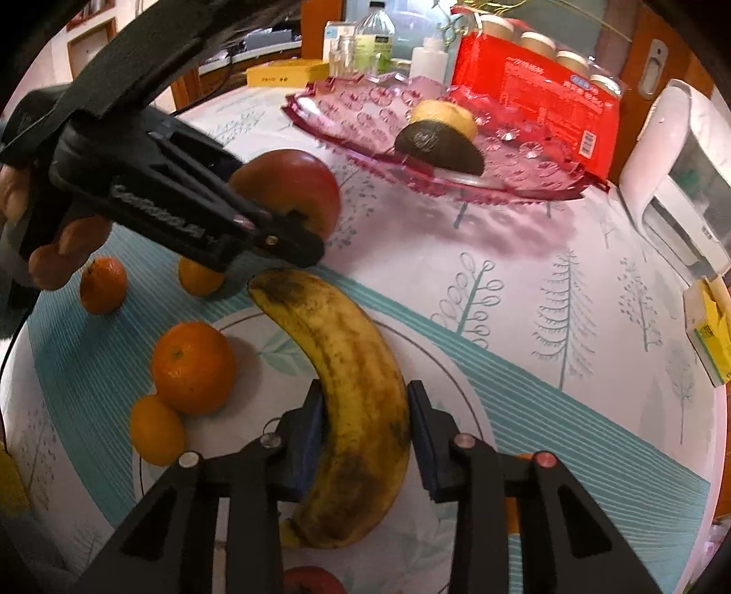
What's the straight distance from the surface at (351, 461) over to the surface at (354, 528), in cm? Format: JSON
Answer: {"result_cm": 2.8}
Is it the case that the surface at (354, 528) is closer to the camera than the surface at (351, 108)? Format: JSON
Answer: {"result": true}
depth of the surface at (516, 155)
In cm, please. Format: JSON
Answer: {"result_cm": 23.6}
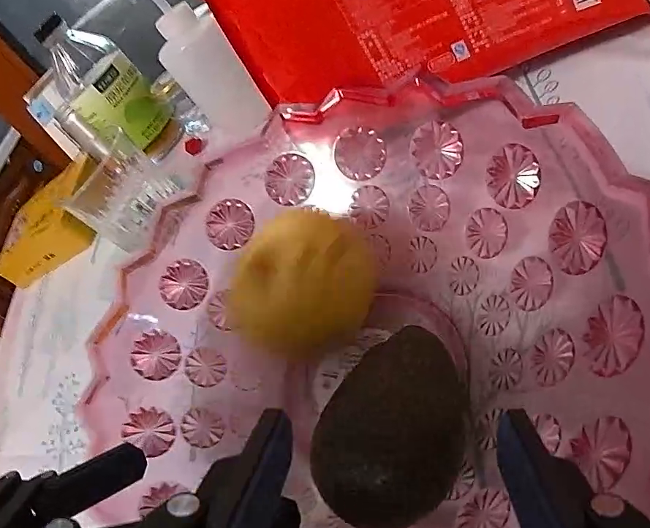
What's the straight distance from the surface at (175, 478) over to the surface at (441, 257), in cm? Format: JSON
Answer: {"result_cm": 17.2}
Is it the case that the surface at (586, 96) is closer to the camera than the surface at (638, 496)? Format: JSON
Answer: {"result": false}
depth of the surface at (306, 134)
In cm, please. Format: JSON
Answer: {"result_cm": 24.3}
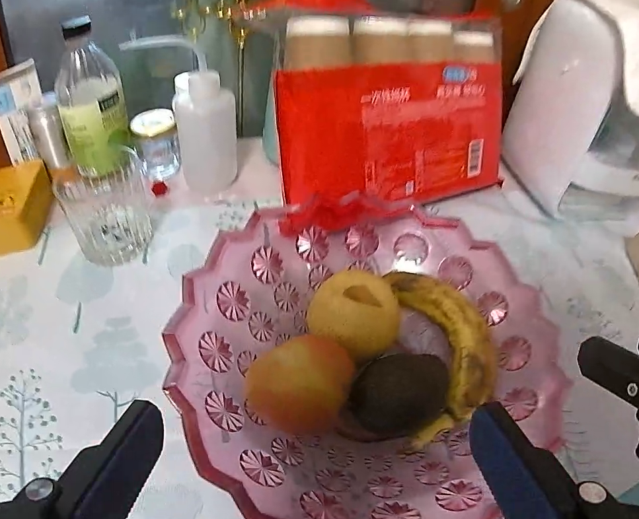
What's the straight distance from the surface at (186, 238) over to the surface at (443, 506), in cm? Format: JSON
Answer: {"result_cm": 32.2}
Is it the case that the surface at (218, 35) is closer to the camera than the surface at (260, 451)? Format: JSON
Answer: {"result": false}
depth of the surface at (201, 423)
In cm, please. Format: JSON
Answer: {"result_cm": 20.7}
